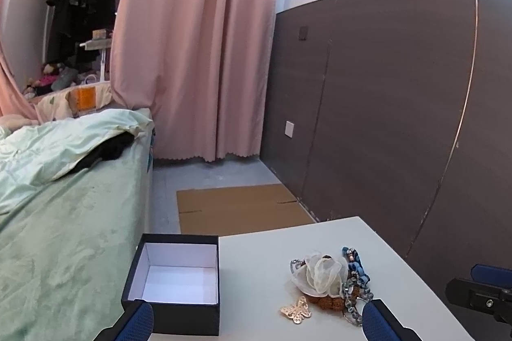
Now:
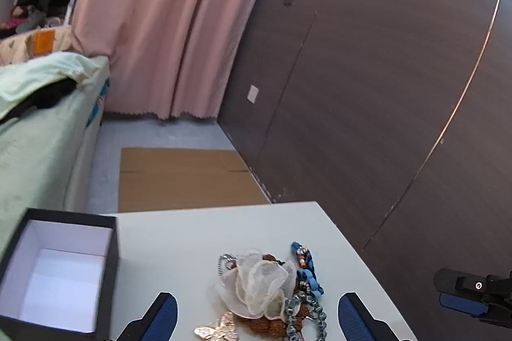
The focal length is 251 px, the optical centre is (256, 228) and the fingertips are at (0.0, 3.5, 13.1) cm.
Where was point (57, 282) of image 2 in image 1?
[169, 288]
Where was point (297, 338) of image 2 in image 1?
[353, 309]
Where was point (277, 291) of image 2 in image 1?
[335, 275]
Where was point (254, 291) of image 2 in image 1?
[320, 278]
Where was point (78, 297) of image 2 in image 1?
[190, 296]
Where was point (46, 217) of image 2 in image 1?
[159, 240]
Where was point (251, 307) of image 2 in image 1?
[319, 289]
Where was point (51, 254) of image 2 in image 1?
[158, 269]
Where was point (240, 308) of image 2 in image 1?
[311, 291]
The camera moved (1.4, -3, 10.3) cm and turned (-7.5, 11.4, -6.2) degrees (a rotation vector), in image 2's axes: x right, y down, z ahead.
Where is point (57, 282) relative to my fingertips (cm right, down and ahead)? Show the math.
Same point in image 1: (169, 288)
Lens distortion: too large to triangulate
Estimated depth ≈ 18.3 cm
Right of the camera ≈ -19.4 cm
Down from the camera ≈ 5.3 cm
Offset = (right, down, depth) - fingertips = (-19.4, 5.3, 18.3) - (0.0, 3.5, 13.1) = (-19.4, 1.8, 5.2) cm
Between the fingers? no
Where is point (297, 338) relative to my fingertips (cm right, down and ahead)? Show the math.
Same point in image 1: (353, 309)
Lens distortion: large, but it has little effect on this depth
Corrected for the turn = (353, 309) rotated by (7.5, -11.4, 6.2) degrees = (290, 277)
Disparity in y = 277 - 338 = -61 px
Pixels from centre = 277 - 228 = 49 px
Depth = (focal length × move down - pixels from centre × move ahead) / disparity = (251 × (-3) - 49 × 10.3) / (-61) = (-753 - 504.7) / (-61) = -1257.7 / (-61) = 20.6 cm
Right of the camera ≈ 3.6 cm
Down from the camera ≈ 9.9 cm
Offset = (right, down, depth) - fingertips = (3.6, 9.9, 20.6) - (0.0, 3.5, 13.1) = (3.6, 6.4, 7.5) cm
Between the fingers? no
